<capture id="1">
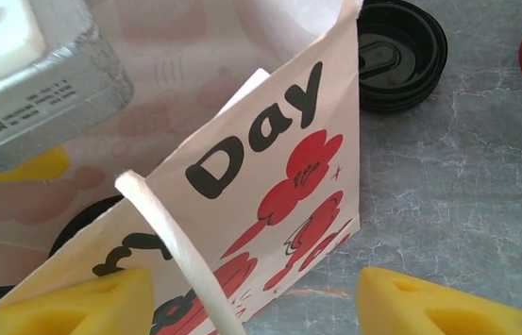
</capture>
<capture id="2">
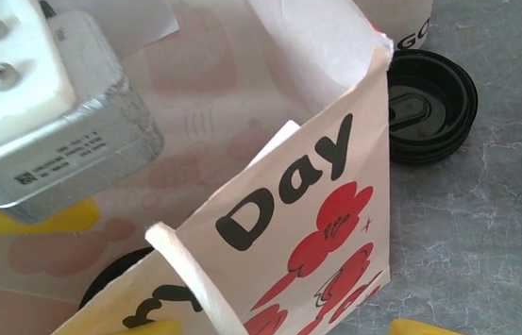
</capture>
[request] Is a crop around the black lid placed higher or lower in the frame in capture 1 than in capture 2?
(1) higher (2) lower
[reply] 1
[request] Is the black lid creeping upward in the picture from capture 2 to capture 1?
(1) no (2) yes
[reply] 2
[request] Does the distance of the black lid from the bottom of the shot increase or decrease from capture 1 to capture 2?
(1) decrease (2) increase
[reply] 1
